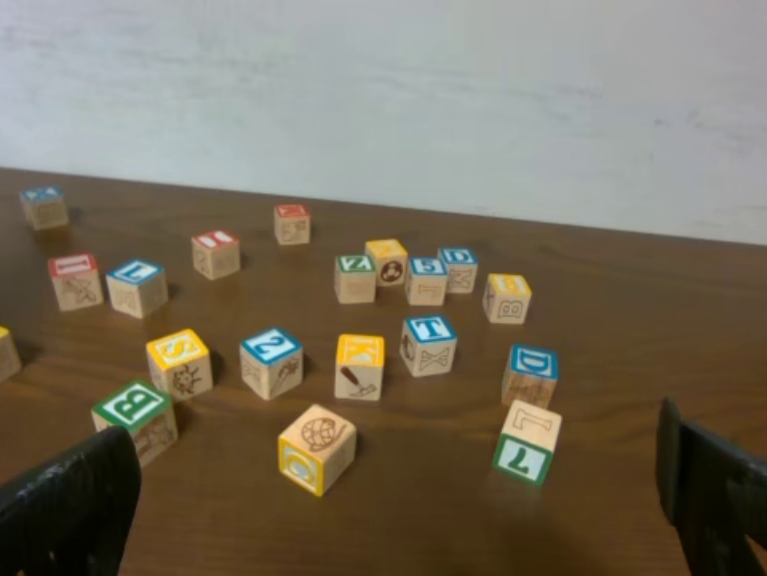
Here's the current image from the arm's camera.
Query: Does the wooden block at (523, 455) have a width larger than 0.059 metres? Reply YES or NO.
Result: NO
Query: What's the length of the vector from the yellow block at (360, 349) to the wooden block at (523, 455) in m? No need to be exact. Reply in plain English.
Result: Estimated: 0.12 metres.
Query: I'd like to know which is nearer the camera: the wooden block at (523, 455) or the yellow block at (360, 349). Reply in plain English.
Result: Pretty sure it's the wooden block.
